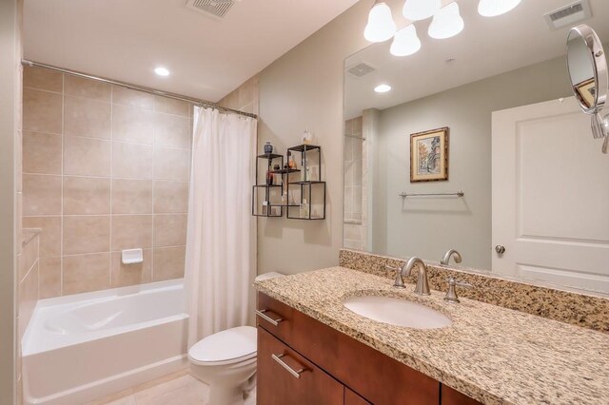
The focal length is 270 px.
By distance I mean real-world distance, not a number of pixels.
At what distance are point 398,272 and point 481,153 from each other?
0.60 m

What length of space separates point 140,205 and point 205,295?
4.12 feet

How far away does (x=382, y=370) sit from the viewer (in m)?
0.73

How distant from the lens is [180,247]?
299 cm

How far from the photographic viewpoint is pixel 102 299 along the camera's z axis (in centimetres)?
250

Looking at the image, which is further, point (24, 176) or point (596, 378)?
point (24, 176)

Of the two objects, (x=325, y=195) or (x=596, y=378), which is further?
(x=325, y=195)

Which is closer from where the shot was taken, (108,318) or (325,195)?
(325,195)

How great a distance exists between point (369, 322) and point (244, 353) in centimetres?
109

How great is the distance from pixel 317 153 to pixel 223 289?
1345mm

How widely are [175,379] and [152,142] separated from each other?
2.17 m

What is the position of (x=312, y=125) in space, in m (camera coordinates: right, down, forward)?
(0.06, -0.53, 1.87)

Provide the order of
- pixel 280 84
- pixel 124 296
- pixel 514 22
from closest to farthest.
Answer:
pixel 514 22
pixel 280 84
pixel 124 296

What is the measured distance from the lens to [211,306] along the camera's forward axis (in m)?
2.15

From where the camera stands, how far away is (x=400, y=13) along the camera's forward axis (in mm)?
1399

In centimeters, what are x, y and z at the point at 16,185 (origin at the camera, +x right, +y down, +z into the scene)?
(-142, -8, 135)

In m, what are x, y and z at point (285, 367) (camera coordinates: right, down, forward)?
(-0.07, 0.62, 1.03)

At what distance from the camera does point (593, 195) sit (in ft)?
2.79

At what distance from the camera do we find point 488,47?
1099mm

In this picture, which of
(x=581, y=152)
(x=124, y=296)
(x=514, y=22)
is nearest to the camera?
(x=581, y=152)

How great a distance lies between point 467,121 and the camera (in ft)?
3.80

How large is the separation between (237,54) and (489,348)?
2296mm

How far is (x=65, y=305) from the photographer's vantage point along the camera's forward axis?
2338 mm
